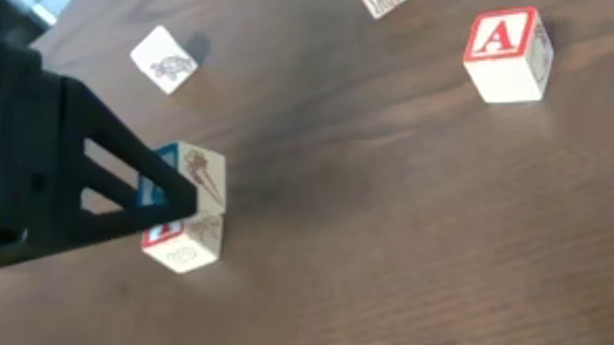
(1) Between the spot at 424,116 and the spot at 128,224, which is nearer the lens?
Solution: The spot at 128,224
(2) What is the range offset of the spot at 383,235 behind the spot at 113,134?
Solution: 4.7 cm
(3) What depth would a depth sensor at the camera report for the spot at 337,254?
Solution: 33.3 cm
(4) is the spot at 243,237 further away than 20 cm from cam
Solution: Yes
